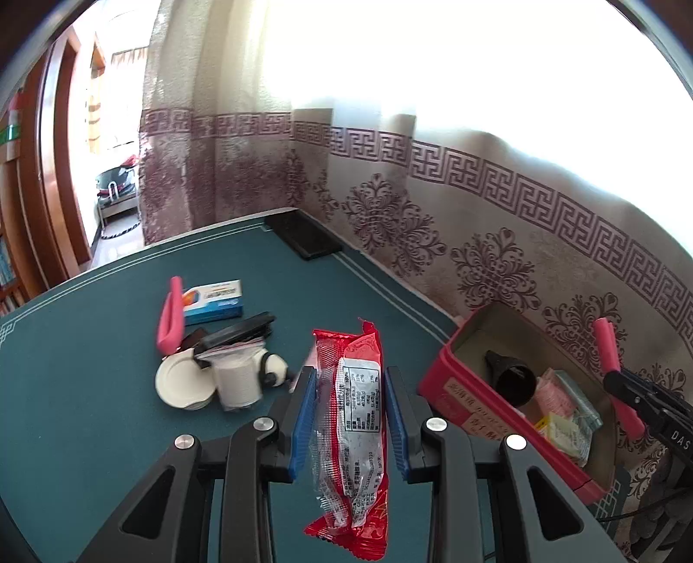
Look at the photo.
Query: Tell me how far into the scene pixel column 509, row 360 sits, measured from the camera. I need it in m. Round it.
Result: ~0.25 metres
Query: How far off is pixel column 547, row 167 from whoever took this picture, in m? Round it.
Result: ~0.20 metres
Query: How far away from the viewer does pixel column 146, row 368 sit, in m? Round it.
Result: ~0.22 metres
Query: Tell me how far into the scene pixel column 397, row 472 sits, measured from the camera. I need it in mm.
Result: ~197 millimetres
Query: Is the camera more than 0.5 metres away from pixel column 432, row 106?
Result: no
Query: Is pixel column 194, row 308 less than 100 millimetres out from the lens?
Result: no
